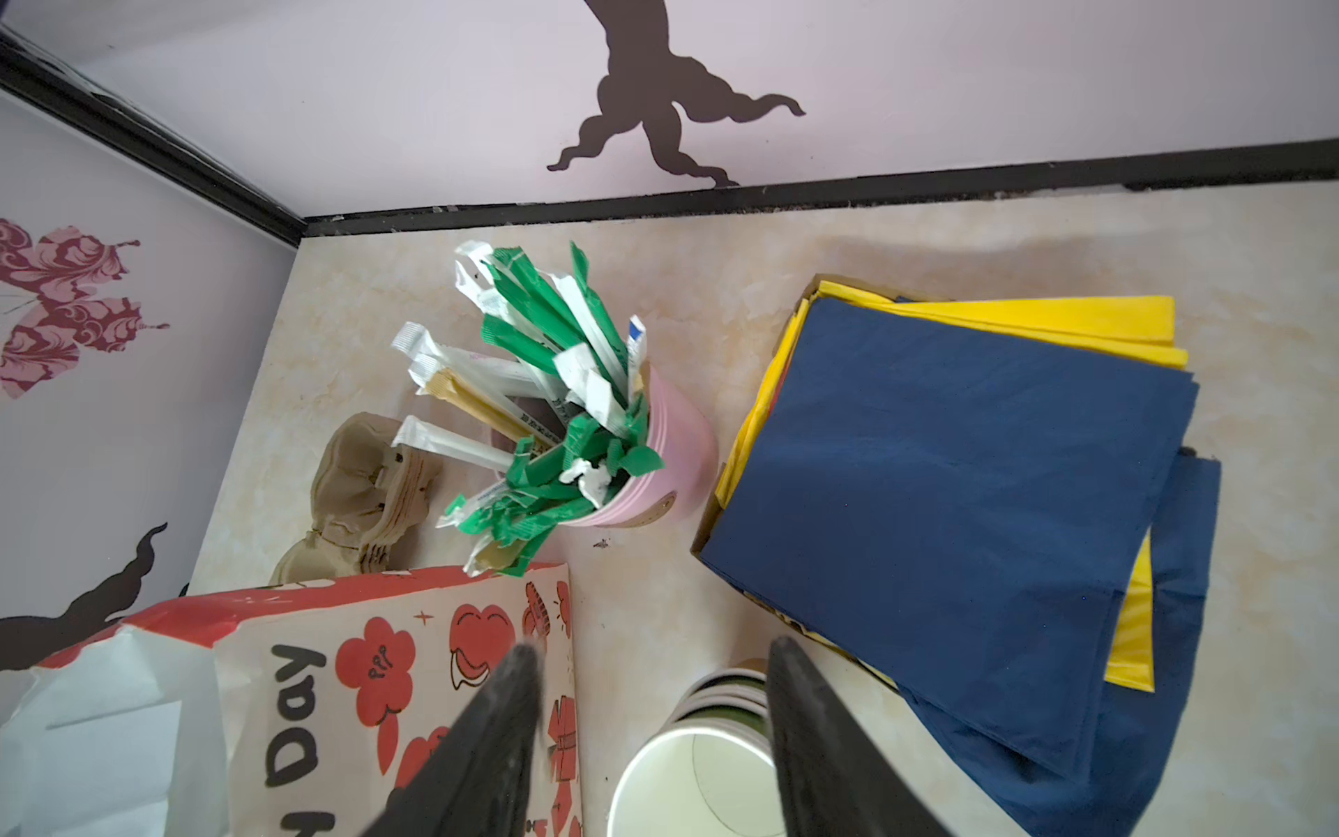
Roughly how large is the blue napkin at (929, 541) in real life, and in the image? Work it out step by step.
Real size ≈ 19.8 cm
Edges: (892, 677), (988, 333)
Apparent size = √((988 − 892)² + (677 − 333)²) = 357 px
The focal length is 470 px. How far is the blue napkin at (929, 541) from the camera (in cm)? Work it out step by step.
Distance = focal length × real size / apparent size = 470 × 19.8 / 357 = 26.1 cm
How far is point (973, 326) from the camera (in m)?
0.293
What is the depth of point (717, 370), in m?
0.401
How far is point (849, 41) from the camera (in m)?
0.327
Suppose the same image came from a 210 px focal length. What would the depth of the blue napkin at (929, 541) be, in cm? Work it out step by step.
Distance = focal length × real size / apparent size = 210 × 19.8 / 357 = 11.6 cm
